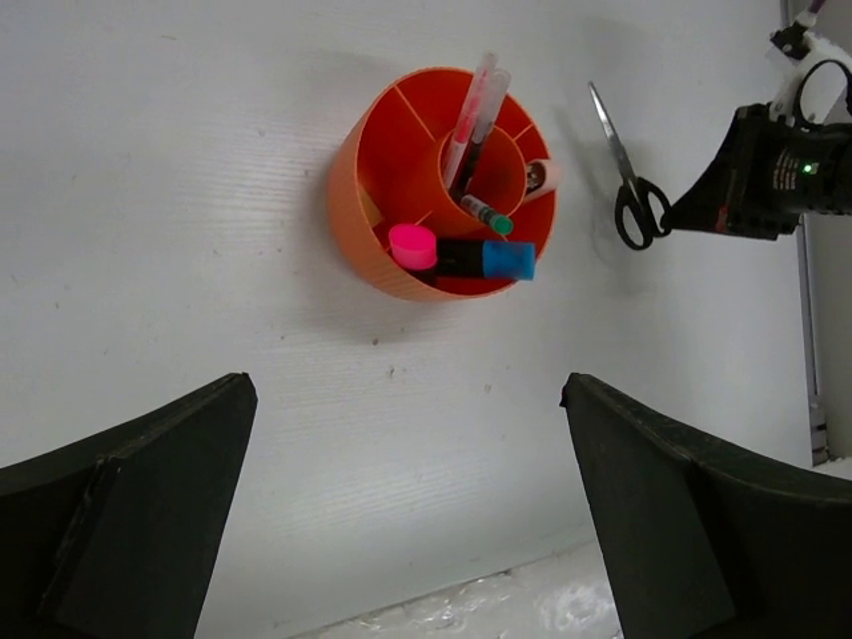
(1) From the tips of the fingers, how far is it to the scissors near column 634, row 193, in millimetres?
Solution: roughly 435 mm
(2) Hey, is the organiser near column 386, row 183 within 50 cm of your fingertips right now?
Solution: Yes.
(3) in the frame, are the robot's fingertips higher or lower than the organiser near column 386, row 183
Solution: Lower.
